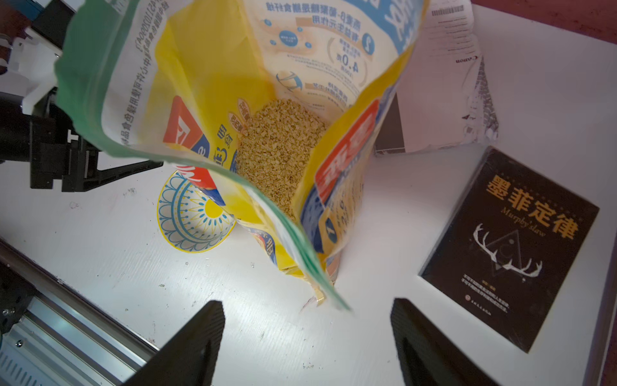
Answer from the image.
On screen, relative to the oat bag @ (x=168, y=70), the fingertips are lower.
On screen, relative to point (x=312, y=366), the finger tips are higher.
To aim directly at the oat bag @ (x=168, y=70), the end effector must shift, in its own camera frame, up.
